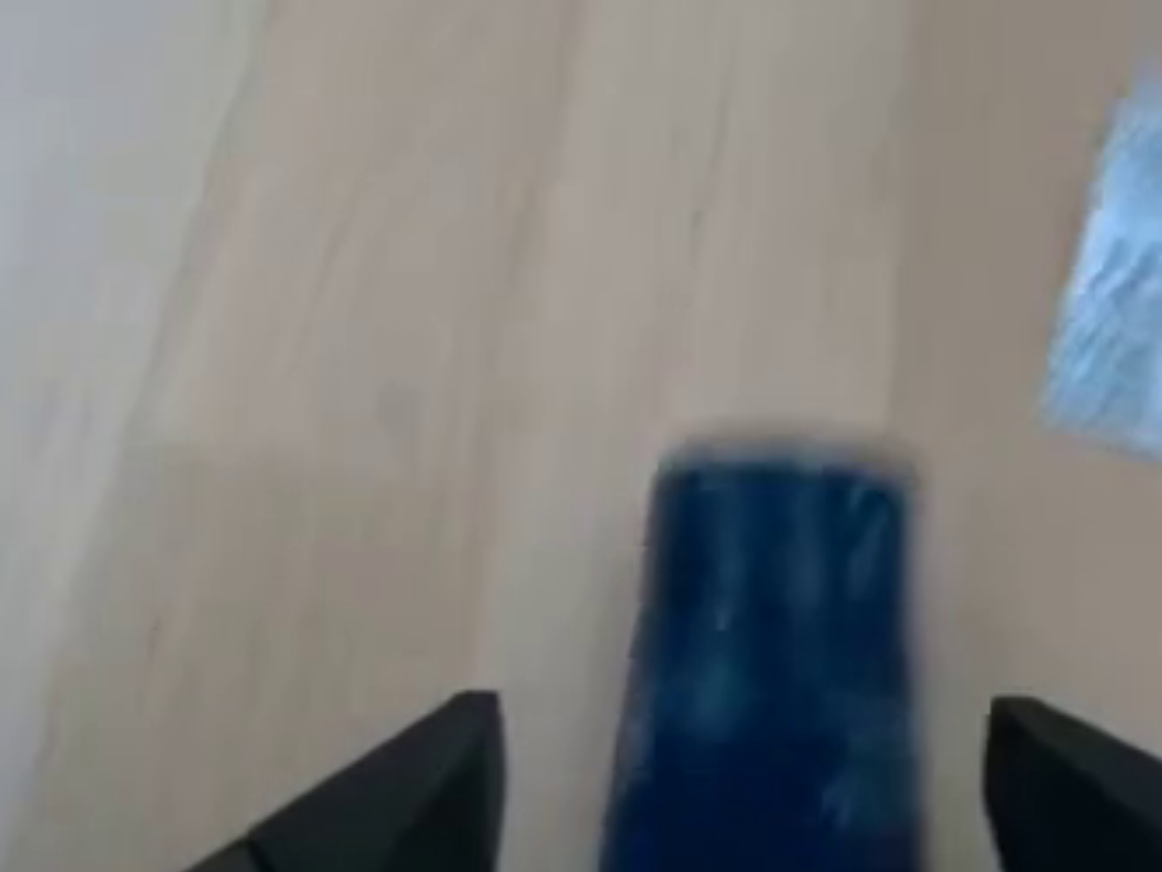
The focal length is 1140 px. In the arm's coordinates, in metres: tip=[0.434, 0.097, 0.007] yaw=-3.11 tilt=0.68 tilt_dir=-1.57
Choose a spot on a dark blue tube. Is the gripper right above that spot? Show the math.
Dark blue tube: at (768, 803)
Where the gripper would land: (760, 745)
Offset right in the picture ≈ -0.001 m
Offset up in the picture ≈ -0.007 m
Picture right, in the arm's axes = (cos(yaw), sin(yaw)) = (cos(-3.11), sin(-3.11)) = (-1.000, -0.032)
Picture up, in the arm's axes = (-sin(yaw), cos(yaw)) = (0.032, -1.000)
Move = offset right × picture right + offset up × picture up = -0.001 × (-1.000, -0.032) + (-0.007) × (0.032, -1.000) = (0.001, 0.007) m
New position = tip + move = (0.434, 0.097) + (0.001, 0.007) = (0.435, 0.104) m
Distance to move = √(0.001² + 0.007²) = 0.007 m
Lined up (within 0.02 m)? 0.007 < 0.02, so yes
